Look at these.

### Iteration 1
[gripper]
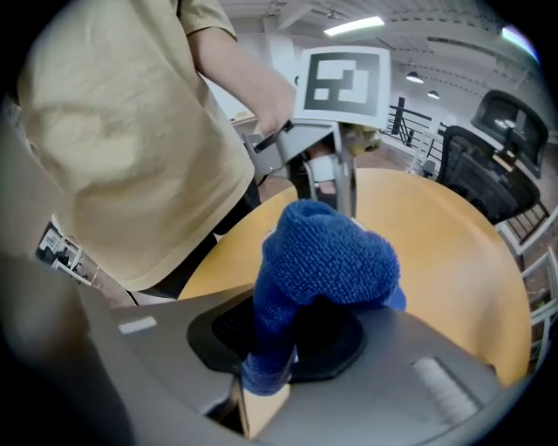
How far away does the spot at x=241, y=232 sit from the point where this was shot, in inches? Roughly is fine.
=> 10 inches.
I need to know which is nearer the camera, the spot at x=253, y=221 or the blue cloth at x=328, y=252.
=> The blue cloth at x=328, y=252.
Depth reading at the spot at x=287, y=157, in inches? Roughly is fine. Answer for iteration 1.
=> 4 inches.

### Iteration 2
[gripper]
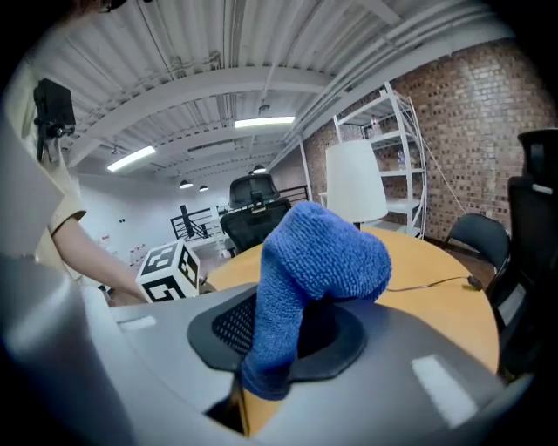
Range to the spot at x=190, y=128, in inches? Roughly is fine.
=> 88 inches.
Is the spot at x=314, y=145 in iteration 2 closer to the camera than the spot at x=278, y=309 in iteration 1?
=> No.
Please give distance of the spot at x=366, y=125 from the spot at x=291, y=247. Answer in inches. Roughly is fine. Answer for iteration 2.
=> 102 inches.
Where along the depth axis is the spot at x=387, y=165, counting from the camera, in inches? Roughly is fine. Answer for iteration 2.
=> 63 inches.
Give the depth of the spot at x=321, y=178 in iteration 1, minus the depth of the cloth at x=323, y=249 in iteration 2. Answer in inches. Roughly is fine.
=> 2 inches.
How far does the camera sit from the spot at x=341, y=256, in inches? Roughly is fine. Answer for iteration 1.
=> 2 inches.
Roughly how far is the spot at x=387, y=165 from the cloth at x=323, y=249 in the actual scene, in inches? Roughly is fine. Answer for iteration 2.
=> 94 inches.
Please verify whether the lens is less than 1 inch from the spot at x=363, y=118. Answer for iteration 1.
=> No.
